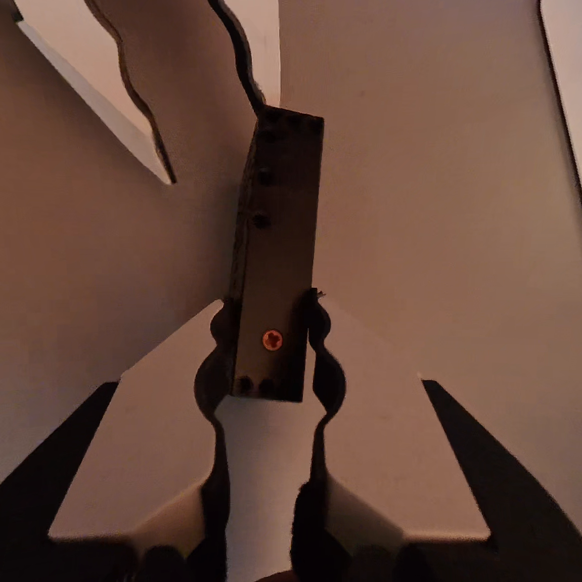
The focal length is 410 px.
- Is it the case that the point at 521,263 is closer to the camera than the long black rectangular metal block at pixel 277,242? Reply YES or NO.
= NO.
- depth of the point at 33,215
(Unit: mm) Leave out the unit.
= 179
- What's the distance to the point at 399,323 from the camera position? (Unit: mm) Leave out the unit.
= 210
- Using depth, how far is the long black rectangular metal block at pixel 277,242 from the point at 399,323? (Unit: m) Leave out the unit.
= 0.095
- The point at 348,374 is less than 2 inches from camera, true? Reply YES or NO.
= NO.
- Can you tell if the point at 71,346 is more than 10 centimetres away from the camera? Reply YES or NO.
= YES.
